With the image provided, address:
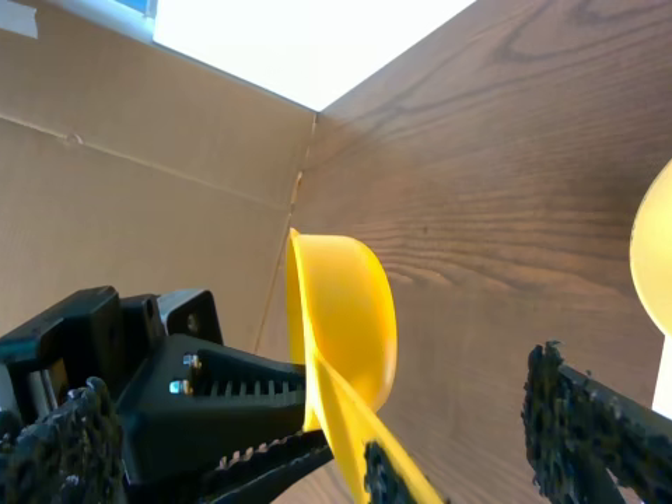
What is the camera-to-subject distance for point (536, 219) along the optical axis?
38.5cm

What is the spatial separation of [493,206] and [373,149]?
292mm

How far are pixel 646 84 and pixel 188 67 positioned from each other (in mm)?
747

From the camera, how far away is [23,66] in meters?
0.72

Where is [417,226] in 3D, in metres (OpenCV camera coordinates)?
(0.093, -0.030, 0.529)

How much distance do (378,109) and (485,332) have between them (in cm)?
42.5

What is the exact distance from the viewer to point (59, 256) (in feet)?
2.42

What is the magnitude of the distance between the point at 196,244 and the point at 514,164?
0.59 metres

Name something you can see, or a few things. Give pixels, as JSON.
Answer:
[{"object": "yellow scoop", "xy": [343, 322]}]

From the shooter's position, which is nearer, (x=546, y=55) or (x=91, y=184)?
(x=546, y=55)

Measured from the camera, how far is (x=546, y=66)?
1.389 ft

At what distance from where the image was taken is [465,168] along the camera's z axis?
1.588 ft

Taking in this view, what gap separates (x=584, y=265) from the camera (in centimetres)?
33.7

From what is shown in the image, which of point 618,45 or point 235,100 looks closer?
point 618,45

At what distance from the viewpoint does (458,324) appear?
1.411 ft

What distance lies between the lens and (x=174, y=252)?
0.82 meters

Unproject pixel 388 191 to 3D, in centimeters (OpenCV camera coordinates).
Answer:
(6.8, -8.1, 60.8)

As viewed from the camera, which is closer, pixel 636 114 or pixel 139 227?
pixel 636 114
